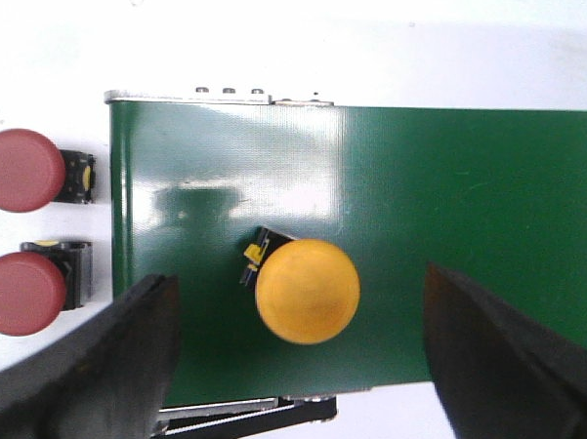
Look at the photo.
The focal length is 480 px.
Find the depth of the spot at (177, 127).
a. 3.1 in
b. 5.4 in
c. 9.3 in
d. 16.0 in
c
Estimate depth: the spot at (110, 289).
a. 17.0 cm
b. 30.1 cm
b
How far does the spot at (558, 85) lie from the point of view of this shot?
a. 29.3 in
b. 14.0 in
b
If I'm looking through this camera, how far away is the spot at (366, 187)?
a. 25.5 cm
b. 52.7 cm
a
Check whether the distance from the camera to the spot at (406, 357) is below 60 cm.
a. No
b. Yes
b
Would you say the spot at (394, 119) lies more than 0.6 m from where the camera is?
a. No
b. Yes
a
